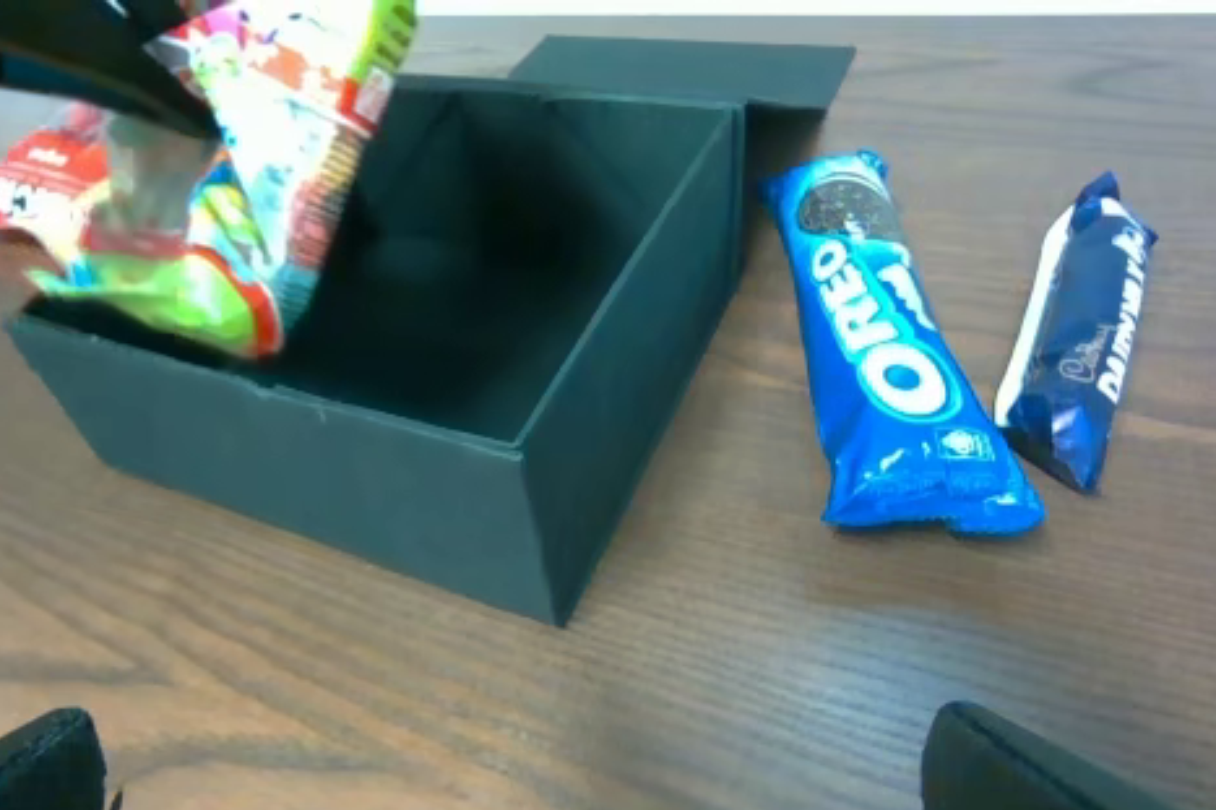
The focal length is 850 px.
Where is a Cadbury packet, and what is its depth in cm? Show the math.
Position in the image: (1066, 376)
Endpoints: (1024, 313), (1132, 342)
Apparent size = √((1132 - 1024)² + (342 - 313)²) = 112 px
Physical size ≈ 3.5 cm
Distance from the camera = focal length · physical size / apparent size = 850 · 3.5 / 112 = 26.6 cm
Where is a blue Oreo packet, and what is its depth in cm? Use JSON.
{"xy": [928, 470], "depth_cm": 24.0}
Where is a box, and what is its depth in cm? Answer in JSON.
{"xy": [436, 441], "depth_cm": 21.1}
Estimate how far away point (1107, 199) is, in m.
0.31
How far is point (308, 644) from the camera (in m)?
0.27
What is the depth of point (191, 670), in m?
0.27
